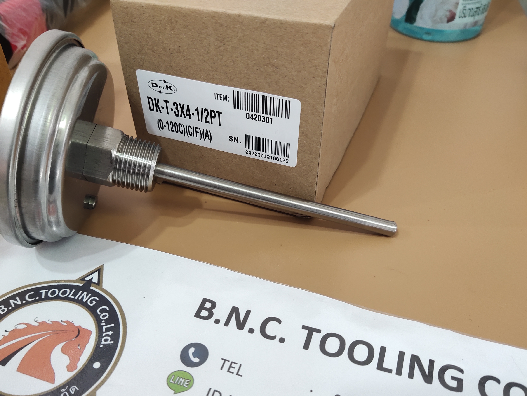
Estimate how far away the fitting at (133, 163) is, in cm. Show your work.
Edge pixels: (141, 139), (131, 189)
Physical size ≈ 2.0 cm
Apparent size = √((141 - 131)² + (189 - 139)²) = 51 px
Focal length ≈ 410 px
Distance from the camera = focal length × physical size / apparent size = 410 × 2.0 / 51 = 16.1 cm
